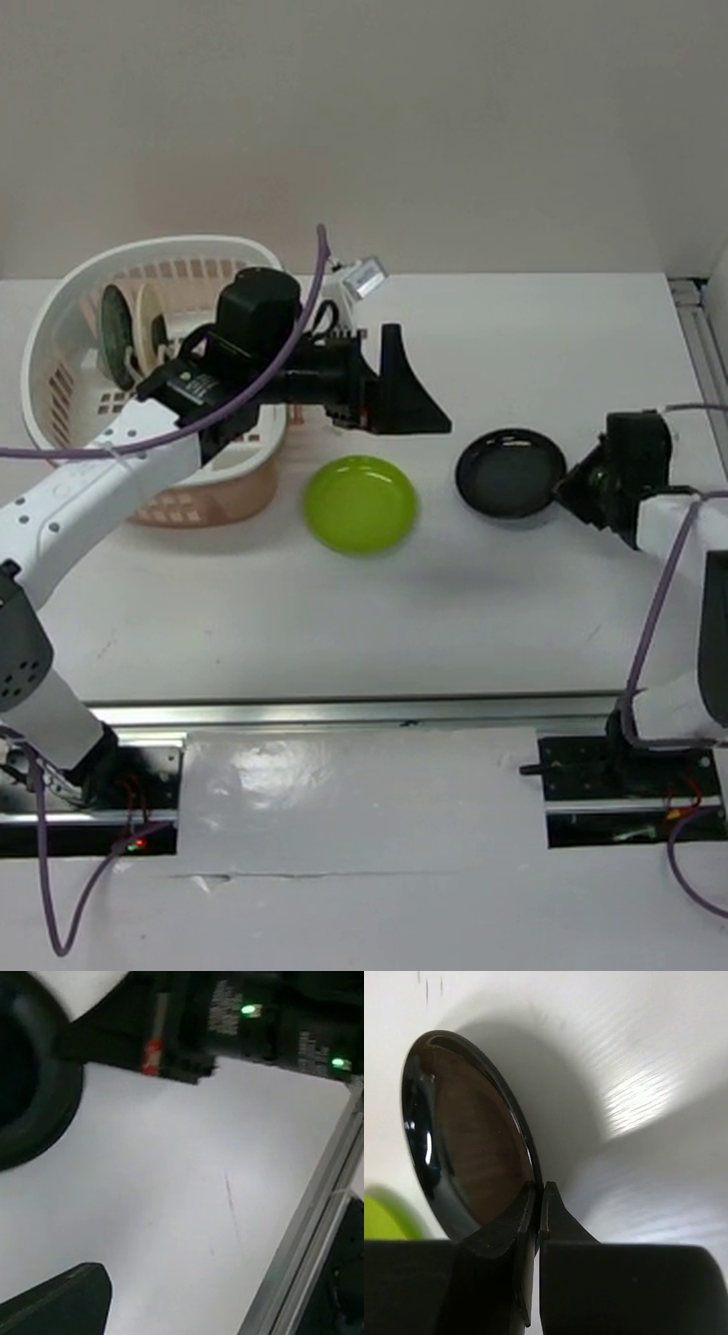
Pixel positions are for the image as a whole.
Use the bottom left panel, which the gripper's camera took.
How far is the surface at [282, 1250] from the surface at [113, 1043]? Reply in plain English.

Measured point to point, the surface at [282, 1250] and the surface at [113, 1043] are 251 mm apart.

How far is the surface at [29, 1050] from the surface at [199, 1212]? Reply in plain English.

Measured point to point, the surface at [29, 1050] and the surface at [199, 1212] are 180 mm apart.

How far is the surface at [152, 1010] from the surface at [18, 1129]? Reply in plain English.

Measured point to point, the surface at [152, 1010] and the surface at [18, 1129] are 124 mm apart.

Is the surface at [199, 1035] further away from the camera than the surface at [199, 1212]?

nope

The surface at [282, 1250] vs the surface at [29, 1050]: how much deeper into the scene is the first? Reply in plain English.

The depth gap between the surface at [29, 1050] and the farther surface at [282, 1250] is 110 mm.

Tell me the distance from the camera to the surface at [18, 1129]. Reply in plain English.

The z-distance from the camera to the surface at [18, 1129] is 420 mm.

